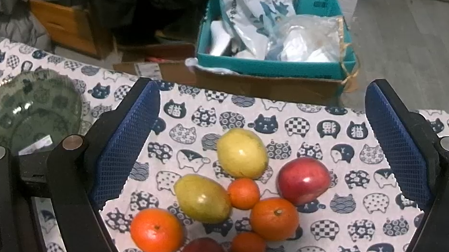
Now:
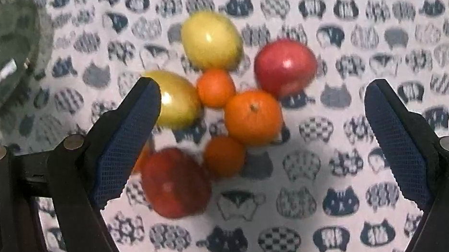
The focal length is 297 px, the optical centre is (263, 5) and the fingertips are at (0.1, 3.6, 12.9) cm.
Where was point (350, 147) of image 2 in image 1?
[352, 244]
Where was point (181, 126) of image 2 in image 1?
[212, 221]
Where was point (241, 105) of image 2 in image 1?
[266, 210]
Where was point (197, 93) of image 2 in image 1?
[229, 197]
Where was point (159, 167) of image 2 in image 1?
out of view
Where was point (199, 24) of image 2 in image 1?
[234, 141]
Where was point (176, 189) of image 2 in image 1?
out of view
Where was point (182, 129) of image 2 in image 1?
[212, 224]
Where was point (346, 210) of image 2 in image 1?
out of view
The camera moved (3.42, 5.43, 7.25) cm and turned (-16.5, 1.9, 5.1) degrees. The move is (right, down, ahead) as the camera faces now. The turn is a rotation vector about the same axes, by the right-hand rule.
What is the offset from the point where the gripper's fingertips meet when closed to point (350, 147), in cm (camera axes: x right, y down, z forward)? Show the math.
In image 1: (352, 244)
Lens distortion: too large to triangulate
Depth by eye ≈ 30.7 cm
Right of the camera ≈ 10.2 cm
Down from the camera ≈ 16.7 cm
Offset = (right, down, depth) - fingertips = (10.2, 16.7, 30.7) - (0.1, 3.6, 12.9) = (10.1, 13.1, 17.8) cm
If I closed now, would that point be between the fingertips? no
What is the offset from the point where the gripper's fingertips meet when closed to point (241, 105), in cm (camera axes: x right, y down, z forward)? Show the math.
In image 1: (266, 210)
Lens distortion: too large to triangulate
Depth by eye ≈ 29.2 cm
Right of the camera ≈ -2.3 cm
Down from the camera ≈ 10.3 cm
Offset = (right, down, depth) - fingertips = (-2.3, 10.3, 29.2) - (0.1, 3.6, 12.9) = (-2.4, 6.7, 16.3) cm
If I closed now, would that point be between the fingertips? no
